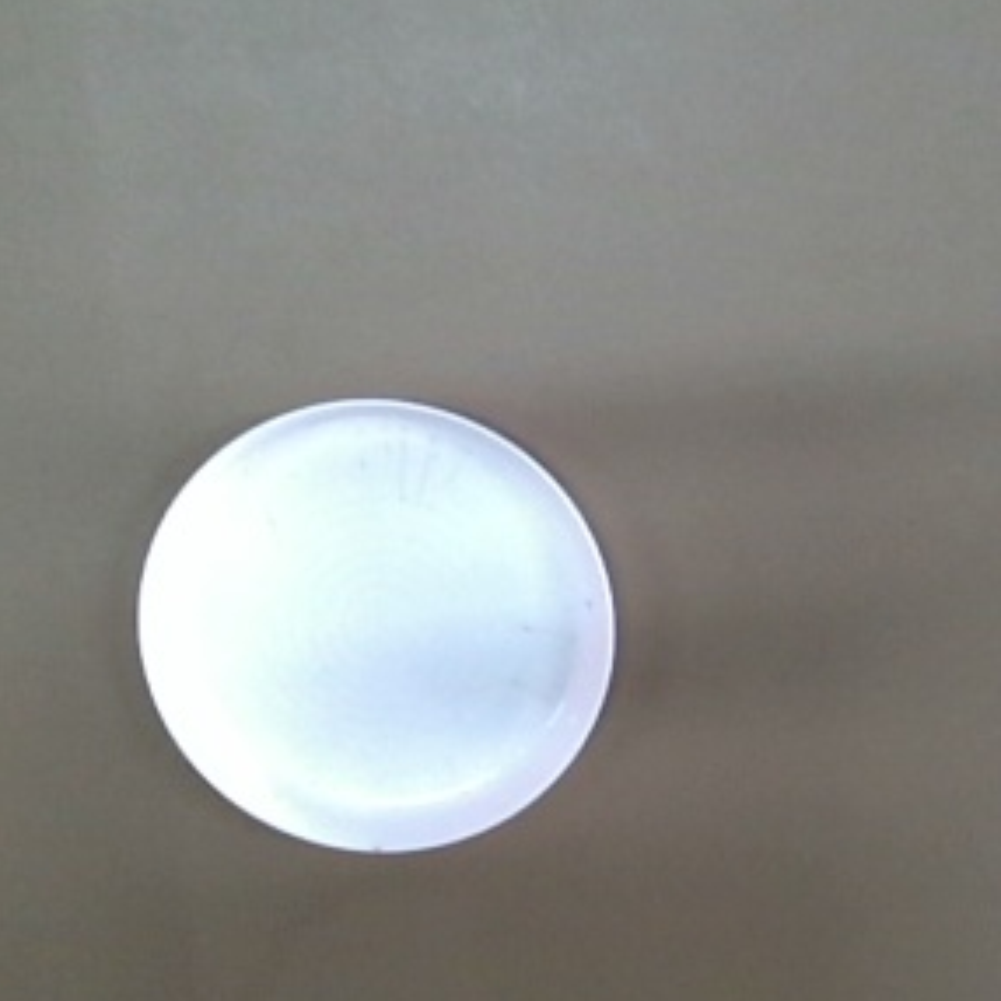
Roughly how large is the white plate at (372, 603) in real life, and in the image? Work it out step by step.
Physical span ≈ 18.5 cm
Edge pixels: (141, 624), (614, 624)
Span in the image = 614 − 141 = 473 px
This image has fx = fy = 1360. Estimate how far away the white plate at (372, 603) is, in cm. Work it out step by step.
Distance from the camera = focal length × physical span / span in the image = 1360 × 18.5 / 473 = 53.2 cm
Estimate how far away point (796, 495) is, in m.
0.535
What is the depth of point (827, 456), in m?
0.531
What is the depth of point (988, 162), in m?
0.502
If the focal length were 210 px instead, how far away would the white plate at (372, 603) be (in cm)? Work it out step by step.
Distance from the camera = focal length × physical span / span in the image = 210 × 18.5 / 473 = 8.2 cm
